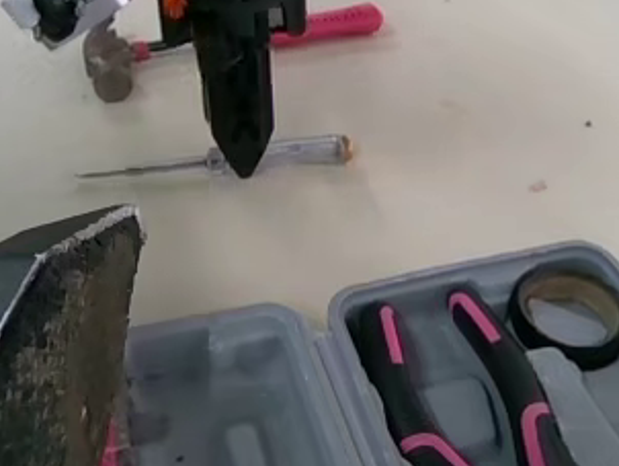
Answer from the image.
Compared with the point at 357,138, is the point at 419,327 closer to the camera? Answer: Yes.
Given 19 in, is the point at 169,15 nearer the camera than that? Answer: Yes.
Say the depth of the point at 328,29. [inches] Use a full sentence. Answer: The distance from the camera to the point at 328,29 is 19 in.
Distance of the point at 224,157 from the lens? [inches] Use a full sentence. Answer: The scene depth at the point at 224,157 is 15 in.
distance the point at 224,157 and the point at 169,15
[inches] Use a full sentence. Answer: Taking depth into account, the point at 224,157 and the point at 169,15 are 3 in apart.
